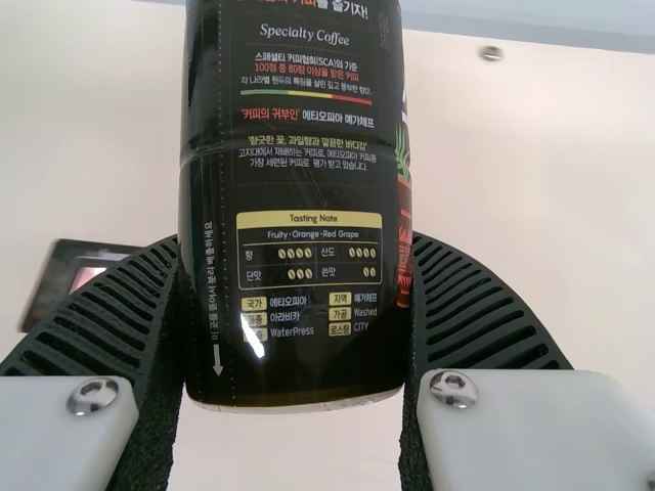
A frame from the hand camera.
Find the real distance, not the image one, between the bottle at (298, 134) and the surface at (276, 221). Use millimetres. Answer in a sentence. I'd say 20 mm.
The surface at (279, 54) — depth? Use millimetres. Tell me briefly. 88 mm from the camera.
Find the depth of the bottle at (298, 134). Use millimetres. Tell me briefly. Roughly 87 mm from the viewpoint.
